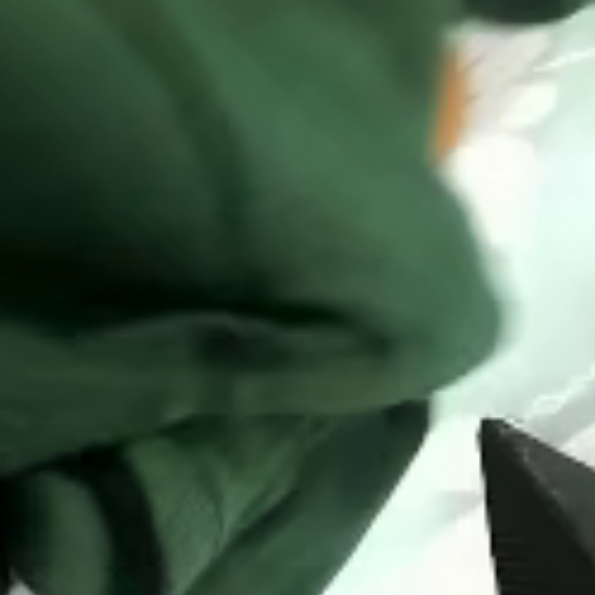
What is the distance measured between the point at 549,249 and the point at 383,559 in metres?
0.116

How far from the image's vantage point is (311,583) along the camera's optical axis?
0.304 metres

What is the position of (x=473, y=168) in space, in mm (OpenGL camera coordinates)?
(52, 38, -341)

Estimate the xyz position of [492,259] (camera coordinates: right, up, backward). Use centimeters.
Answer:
(6.0, 1.2, -35.5)

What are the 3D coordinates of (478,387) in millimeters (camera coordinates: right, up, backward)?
(57, -29, -363)

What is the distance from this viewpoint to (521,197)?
361 millimetres

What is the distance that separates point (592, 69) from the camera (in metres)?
0.380

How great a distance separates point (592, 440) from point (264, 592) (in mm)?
176

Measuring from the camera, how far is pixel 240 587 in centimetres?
28.3

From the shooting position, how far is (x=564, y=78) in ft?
1.212

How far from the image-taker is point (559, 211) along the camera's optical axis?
37.9 centimetres

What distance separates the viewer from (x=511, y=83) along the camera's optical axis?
34.9 cm

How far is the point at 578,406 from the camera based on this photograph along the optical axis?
0.410 metres

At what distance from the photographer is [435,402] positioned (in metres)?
0.345

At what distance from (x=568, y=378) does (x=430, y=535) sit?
0.083 m
